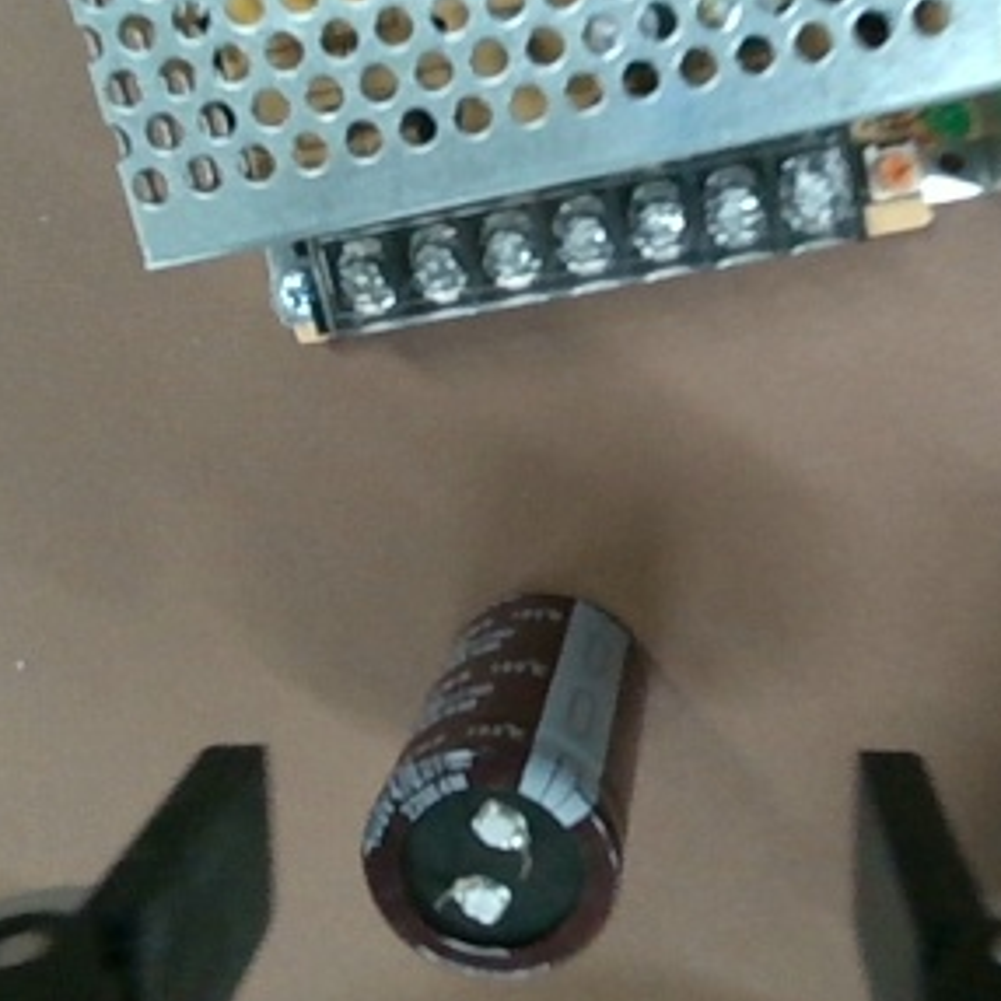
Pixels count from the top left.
In this image, is the capacitor narrower than 0.05 m? Reply YES or NO. -> YES
Need depth of the capacitor from the camera. In metres, please. -> 0.143 m
